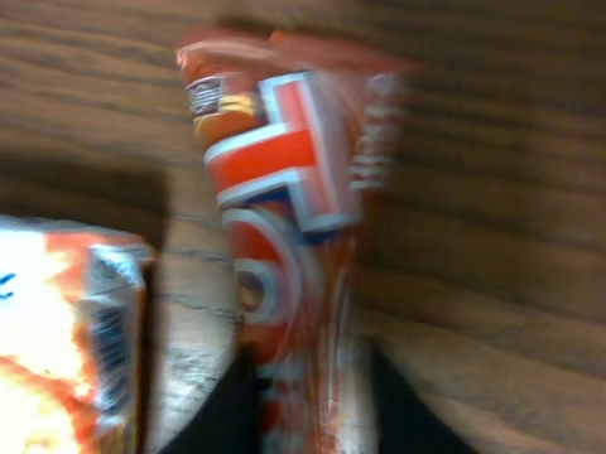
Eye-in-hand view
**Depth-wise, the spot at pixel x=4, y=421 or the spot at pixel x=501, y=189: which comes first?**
The spot at pixel x=4, y=421.

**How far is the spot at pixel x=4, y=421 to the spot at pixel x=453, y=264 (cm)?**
11 centimetres.

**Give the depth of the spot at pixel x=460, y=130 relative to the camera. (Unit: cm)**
11 centimetres.

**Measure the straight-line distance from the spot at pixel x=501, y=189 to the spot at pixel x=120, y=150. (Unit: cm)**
10 centimetres.

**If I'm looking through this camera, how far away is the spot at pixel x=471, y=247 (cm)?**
11 centimetres.

